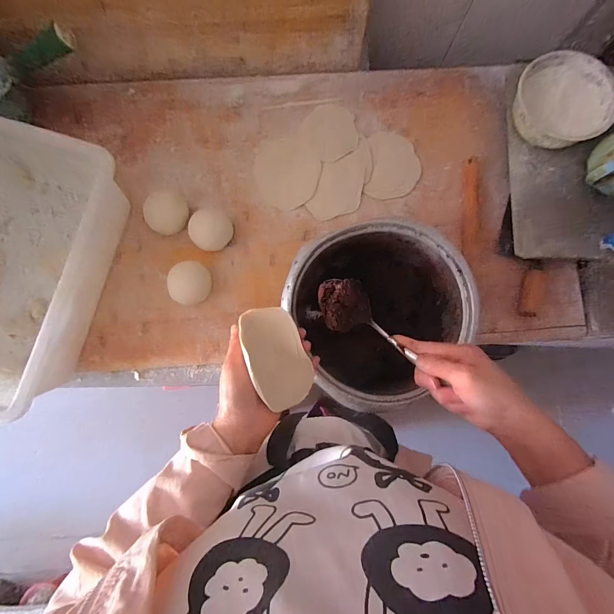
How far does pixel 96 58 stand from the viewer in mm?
557

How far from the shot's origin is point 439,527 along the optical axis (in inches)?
8.11

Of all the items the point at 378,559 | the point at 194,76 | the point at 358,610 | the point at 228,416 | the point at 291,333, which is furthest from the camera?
the point at 194,76

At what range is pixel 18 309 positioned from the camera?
561 millimetres

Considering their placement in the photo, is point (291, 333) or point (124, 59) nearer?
point (291, 333)

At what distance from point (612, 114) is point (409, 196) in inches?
13.94

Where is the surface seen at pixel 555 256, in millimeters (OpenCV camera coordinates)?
(448, -89, 549)

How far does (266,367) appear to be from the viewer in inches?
14.23

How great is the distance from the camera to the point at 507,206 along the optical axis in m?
0.59

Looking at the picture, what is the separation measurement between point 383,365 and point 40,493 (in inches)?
78.60

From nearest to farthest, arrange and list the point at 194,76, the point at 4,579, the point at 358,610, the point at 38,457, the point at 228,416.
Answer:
1. the point at 358,610
2. the point at 228,416
3. the point at 194,76
4. the point at 4,579
5. the point at 38,457

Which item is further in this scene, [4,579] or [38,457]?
[38,457]

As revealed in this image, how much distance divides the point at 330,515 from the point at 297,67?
0.74 m

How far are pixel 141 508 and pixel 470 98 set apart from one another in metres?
0.85

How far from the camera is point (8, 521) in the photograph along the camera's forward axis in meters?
1.43

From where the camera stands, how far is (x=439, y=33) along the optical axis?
2.073ft

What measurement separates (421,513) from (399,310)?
0.33 m

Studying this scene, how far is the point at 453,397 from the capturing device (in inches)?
12.88

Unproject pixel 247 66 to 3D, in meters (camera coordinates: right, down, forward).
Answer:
(-0.115, -0.467, 0.605)

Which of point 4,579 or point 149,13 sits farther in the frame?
point 4,579

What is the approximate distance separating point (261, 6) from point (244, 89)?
0.412ft

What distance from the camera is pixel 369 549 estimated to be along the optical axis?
196mm

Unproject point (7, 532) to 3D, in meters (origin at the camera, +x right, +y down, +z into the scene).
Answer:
(-1.379, 1.037, 1.398)
